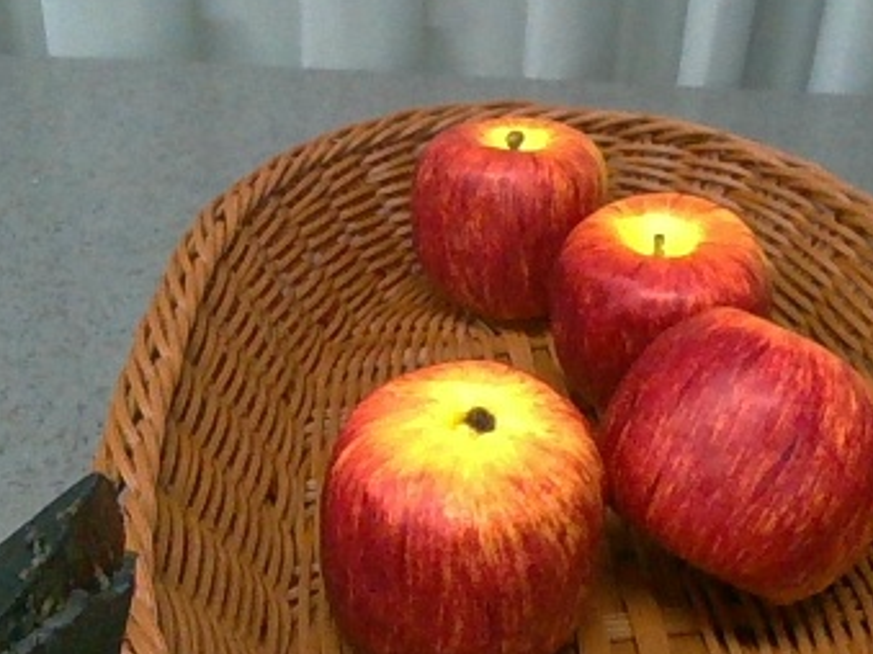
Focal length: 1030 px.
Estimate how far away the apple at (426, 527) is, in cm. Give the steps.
Actual size ≈ 6.3 cm
Edges: (320, 527), (601, 527)
Size in the image = 601 - 320 = 281 px
Depth = focal length × actual size / size in the image = 1030 × 6.3 / 281 = 23.1 cm
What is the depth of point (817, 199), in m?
0.366
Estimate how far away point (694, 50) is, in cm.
65.3
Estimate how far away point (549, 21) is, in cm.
64.6
